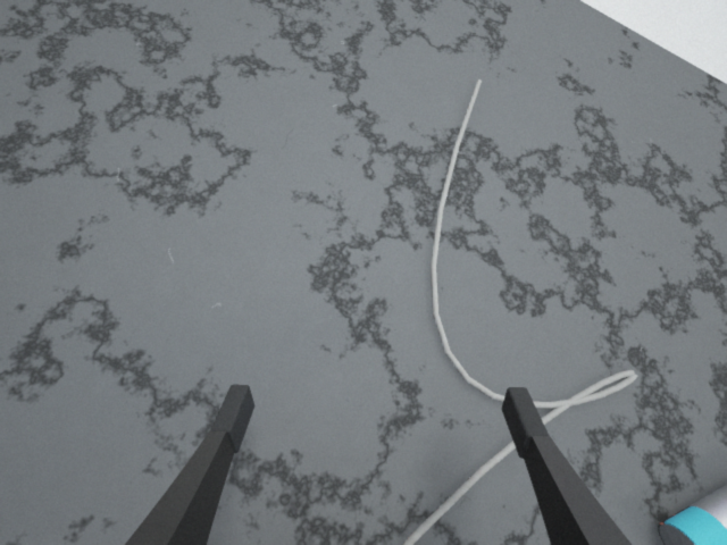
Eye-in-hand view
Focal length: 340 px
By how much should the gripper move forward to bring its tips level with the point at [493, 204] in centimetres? 12.2
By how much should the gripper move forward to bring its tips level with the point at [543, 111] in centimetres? 19.0
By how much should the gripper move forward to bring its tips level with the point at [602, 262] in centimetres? 10.4
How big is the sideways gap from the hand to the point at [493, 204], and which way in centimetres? 7.6 right
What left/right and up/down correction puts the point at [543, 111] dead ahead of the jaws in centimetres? 12.3 right / 8.6 up
